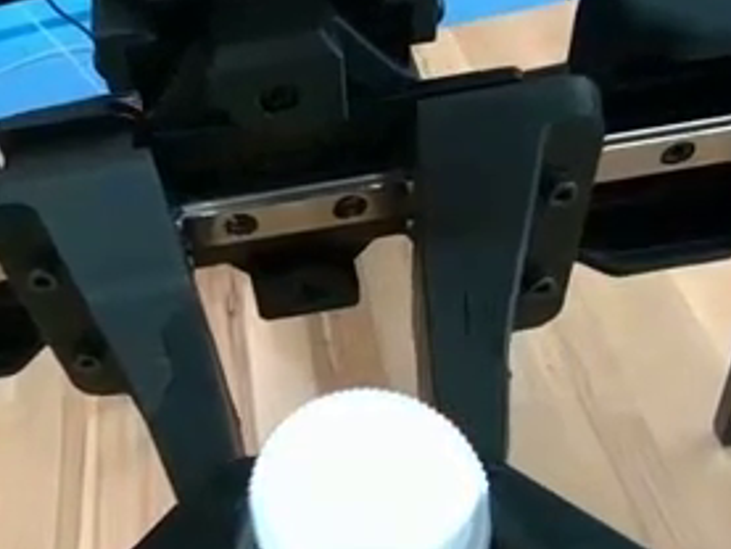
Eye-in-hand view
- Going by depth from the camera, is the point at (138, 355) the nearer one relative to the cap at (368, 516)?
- Nope.
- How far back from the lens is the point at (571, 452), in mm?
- 386 mm or so.
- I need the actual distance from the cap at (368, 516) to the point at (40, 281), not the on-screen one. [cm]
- It's about 7.5 cm.
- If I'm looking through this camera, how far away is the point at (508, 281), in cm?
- It's about 13.7 cm away.
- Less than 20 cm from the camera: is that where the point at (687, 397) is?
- Nope.
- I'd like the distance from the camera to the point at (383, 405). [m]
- Around 0.098 m.
